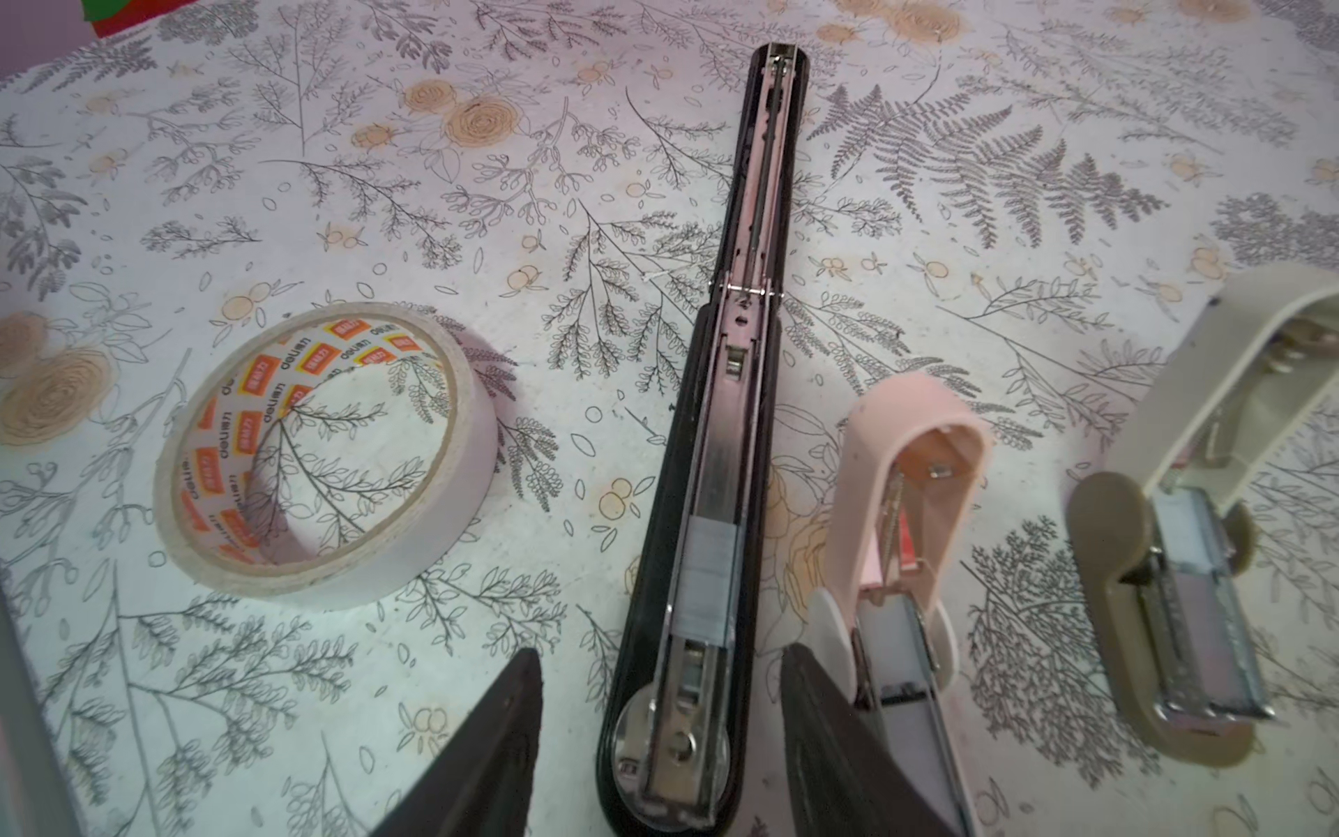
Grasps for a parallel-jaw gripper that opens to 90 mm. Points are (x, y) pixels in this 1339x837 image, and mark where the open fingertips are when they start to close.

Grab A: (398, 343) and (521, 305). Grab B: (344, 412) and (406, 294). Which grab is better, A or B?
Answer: B

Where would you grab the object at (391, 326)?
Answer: [[204, 624], [297, 519]]

